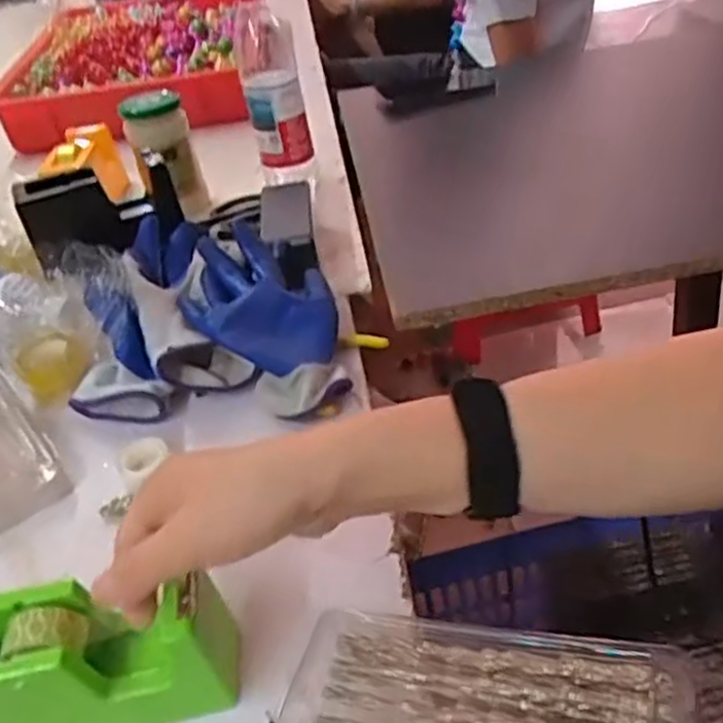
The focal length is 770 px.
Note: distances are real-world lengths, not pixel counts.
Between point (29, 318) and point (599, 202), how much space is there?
1.10 metres

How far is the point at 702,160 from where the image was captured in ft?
4.51

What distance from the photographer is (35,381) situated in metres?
0.61

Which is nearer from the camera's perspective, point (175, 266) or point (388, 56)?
point (175, 266)

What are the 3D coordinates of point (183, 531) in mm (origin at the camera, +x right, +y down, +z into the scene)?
(-80, 77, 362)

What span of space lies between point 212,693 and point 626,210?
1303 mm

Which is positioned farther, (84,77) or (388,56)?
(388,56)

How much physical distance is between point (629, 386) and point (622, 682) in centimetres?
13.5

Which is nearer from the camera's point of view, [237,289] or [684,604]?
[237,289]

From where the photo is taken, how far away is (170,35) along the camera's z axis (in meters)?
1.18

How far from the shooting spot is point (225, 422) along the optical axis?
57.6 cm

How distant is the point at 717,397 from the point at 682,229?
4.407 ft

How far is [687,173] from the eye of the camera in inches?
55.10

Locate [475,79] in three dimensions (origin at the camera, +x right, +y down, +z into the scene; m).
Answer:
(0.162, -0.400, 1.066)

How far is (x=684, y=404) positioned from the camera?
1.130 feet

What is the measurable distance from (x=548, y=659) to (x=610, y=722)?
3.7cm

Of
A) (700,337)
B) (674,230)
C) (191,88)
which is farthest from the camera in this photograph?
(674,230)

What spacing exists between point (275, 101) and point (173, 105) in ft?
0.33

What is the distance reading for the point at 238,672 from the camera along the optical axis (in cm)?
42.0

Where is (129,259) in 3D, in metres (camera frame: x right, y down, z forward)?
(-0.188, -0.084, 0.646)

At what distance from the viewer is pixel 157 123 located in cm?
79.5

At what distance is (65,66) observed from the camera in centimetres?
111.1

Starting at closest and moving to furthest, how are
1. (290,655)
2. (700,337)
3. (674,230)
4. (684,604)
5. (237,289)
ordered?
(700,337)
(290,655)
(237,289)
(684,604)
(674,230)
